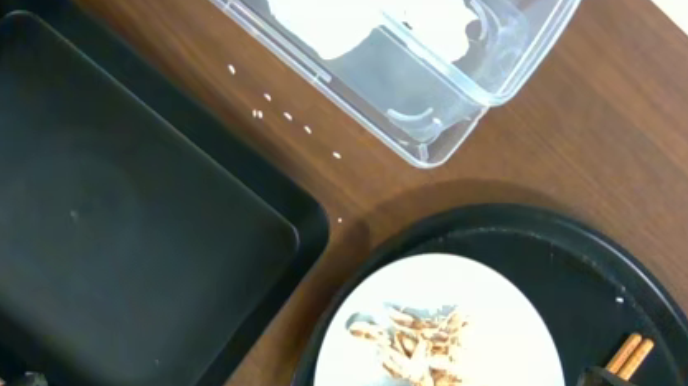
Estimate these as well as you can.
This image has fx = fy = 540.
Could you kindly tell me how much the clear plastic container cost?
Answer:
I'm sorry, but I can't tell its price from the photo.
How far away from the viewer does the point at 586,268 sit (meters)? Digits only.
Answer:
0.443
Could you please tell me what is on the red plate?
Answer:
The plate is white, holding pale brown pieces.
Looking at this photo, what's the depth of the shallow black tray located at 37,226 (meters)? Digits only.
Answer:
0.316
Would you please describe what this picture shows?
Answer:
A wooden surface seen from above holds a black rectangular tray, a clear plastic container with white contents, some scattered white bits, and a round black tray carrying a white plate of pale brown pieces.
For this image, determine the depth of the point at 565,35. In meters, please. Digits only.
Answer:
0.514
At what distance from the camera does the point at 632,254 appear (meters)? Digits only.
Answer:
0.440
